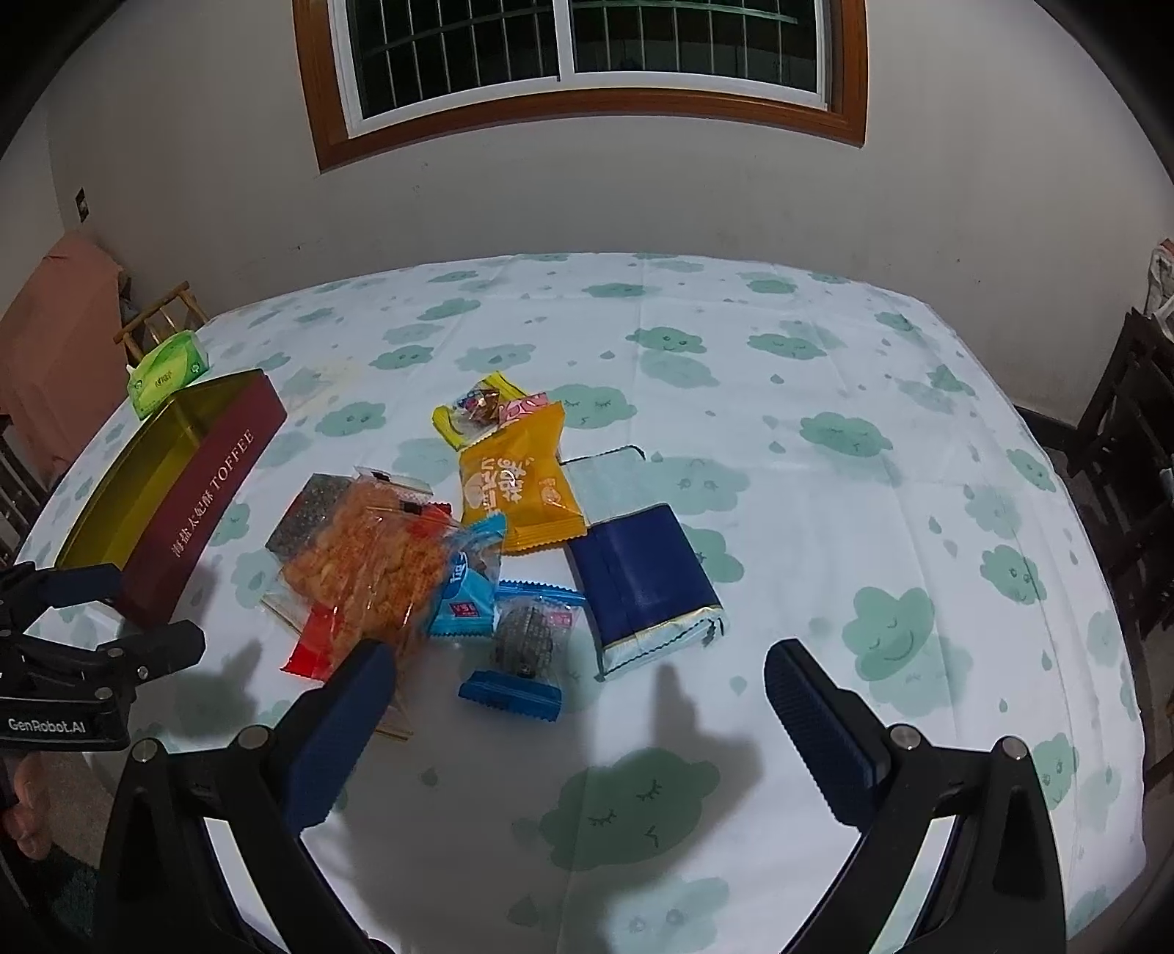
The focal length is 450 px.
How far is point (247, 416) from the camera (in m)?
0.288
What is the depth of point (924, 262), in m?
0.869
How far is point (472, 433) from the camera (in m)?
0.284
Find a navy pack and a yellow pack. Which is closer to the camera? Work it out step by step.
Navy pack: pixel (638, 576), depth ≈ 19.7 cm
Yellow pack: pixel (517, 477), depth ≈ 21.9 cm
Compare the depths: 19.7 < 21.9
Answer: navy pack
